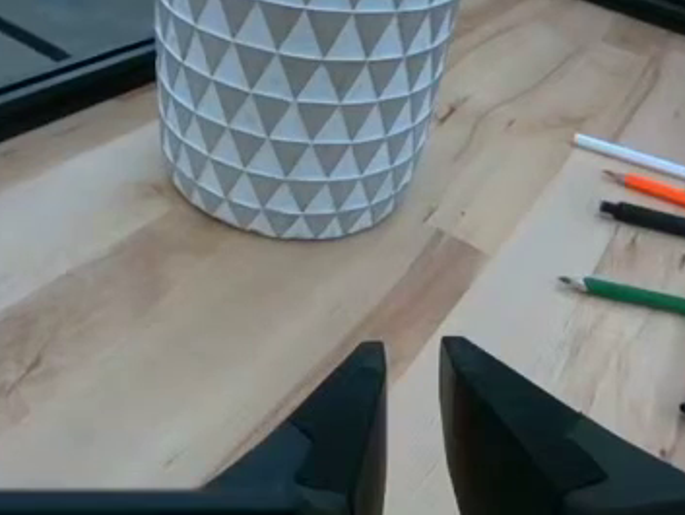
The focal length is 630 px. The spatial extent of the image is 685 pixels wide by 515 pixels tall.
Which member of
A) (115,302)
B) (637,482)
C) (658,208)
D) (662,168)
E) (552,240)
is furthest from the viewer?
(662,168)

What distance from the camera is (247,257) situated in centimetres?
27.7

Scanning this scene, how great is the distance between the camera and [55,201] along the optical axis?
28.5cm

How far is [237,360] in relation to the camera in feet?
0.768

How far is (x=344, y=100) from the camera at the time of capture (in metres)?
0.243

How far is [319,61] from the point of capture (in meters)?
0.231

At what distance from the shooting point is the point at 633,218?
345 millimetres

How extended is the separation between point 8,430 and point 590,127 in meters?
0.390

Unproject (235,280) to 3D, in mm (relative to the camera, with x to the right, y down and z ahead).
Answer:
(-45, 10, 266)

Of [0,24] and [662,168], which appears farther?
[0,24]

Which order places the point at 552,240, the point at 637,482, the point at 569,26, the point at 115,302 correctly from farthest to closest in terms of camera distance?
the point at 569,26
the point at 552,240
the point at 115,302
the point at 637,482

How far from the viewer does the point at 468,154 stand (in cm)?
37.6

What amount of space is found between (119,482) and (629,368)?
0.204 meters

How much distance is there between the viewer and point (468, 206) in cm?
33.3

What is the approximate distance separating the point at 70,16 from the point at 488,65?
2.344 m

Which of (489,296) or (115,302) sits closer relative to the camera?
(115,302)

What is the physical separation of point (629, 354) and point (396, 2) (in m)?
0.176

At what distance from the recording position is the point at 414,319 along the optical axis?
265 mm

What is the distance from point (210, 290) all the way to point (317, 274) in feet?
0.153

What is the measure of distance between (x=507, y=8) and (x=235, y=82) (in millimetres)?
440

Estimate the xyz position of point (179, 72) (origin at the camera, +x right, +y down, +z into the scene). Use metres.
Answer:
(-0.066, -0.075, 0.256)

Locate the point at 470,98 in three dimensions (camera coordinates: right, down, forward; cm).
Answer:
(8.9, -11.1, 43.5)

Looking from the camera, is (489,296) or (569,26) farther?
(569,26)
